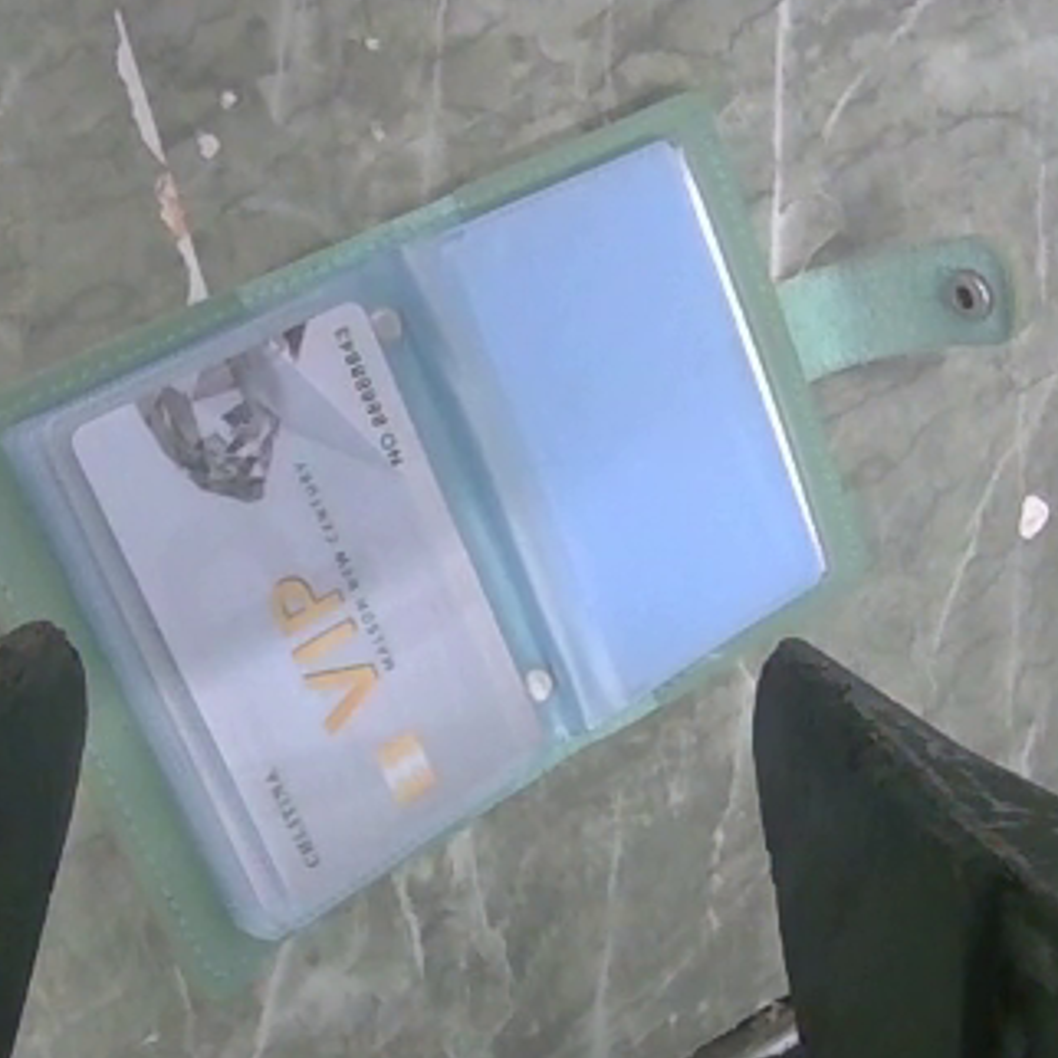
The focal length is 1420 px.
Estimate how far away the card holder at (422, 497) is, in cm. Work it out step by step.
Physical size: about 9.9 cm
Opposite edges: (307, 265), (531, 777)
Size in pixels = sqrt((531 - 307)^2 + (777 - 265)^2) = 559 px
Distance = focal length * physical size / size in pixels = 1420 * 9.9 / 559 = 25.1 cm
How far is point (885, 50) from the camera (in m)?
0.302
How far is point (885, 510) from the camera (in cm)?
30.4
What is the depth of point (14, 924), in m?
0.126
